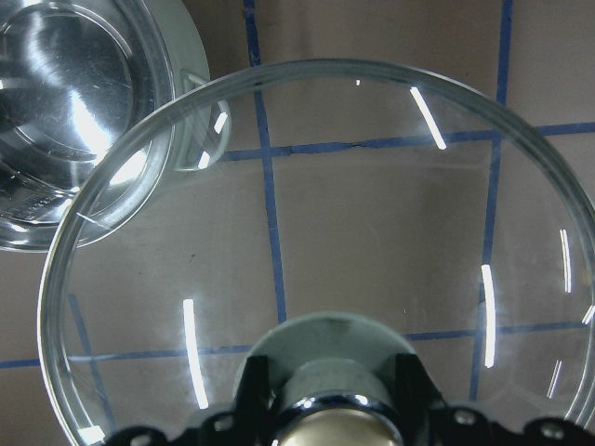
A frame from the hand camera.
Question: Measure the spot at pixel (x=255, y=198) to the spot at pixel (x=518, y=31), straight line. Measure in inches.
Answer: 11.9 in

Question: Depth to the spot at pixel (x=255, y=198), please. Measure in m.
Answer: 0.462 m

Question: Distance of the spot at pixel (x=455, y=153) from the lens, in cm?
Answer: 44.1 cm

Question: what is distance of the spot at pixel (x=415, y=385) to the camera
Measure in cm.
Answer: 13.2 cm

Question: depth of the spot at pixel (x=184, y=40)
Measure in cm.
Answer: 33.2 cm

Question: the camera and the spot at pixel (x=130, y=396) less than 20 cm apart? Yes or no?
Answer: no

